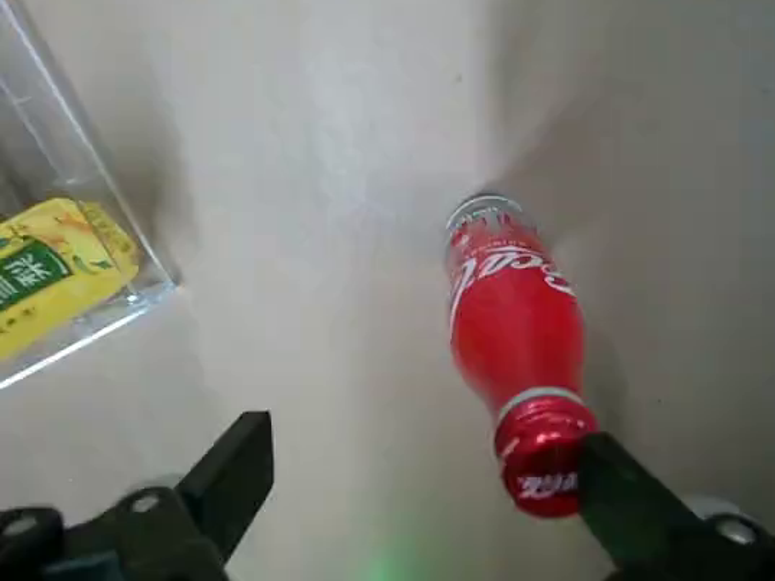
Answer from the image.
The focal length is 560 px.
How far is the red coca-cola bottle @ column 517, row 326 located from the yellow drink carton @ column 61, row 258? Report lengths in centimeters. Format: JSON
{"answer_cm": 24.8}
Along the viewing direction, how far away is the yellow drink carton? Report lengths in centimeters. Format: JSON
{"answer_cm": 28.9}
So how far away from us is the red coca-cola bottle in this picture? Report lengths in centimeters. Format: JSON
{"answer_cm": 19.4}
